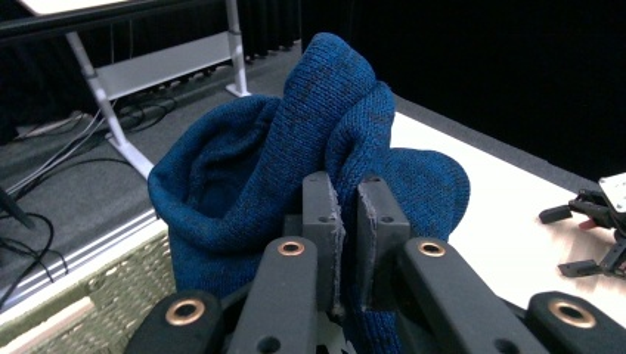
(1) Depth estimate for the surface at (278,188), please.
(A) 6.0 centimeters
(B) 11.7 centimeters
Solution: B
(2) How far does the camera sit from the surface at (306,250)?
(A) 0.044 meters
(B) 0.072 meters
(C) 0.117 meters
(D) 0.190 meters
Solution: B
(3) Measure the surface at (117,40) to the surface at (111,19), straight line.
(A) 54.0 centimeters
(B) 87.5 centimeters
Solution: B
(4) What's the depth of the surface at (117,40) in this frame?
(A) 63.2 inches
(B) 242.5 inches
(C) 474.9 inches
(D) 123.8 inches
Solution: A
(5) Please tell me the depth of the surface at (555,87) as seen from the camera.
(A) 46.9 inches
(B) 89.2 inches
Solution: A
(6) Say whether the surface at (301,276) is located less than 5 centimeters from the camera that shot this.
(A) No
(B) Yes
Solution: A
